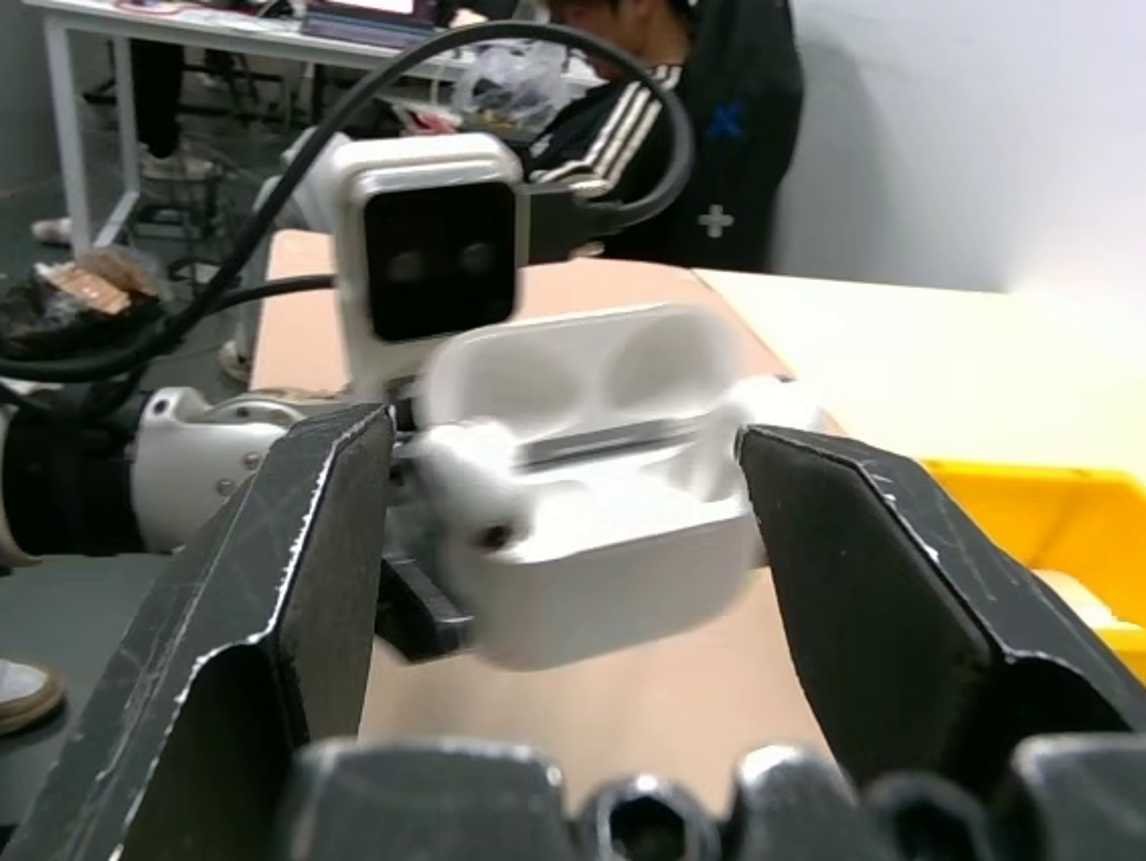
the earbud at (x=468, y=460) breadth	0.6 in
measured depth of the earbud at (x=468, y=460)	5.1 in
